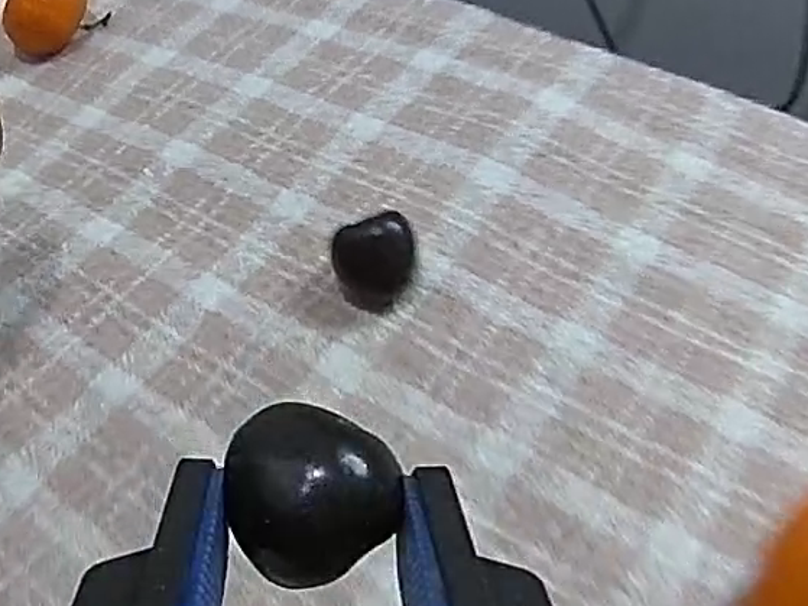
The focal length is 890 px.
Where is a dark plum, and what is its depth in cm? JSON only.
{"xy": [311, 493], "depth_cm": 11.2}
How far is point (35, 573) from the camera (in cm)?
21.1
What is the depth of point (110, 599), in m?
0.089
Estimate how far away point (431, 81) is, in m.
0.301
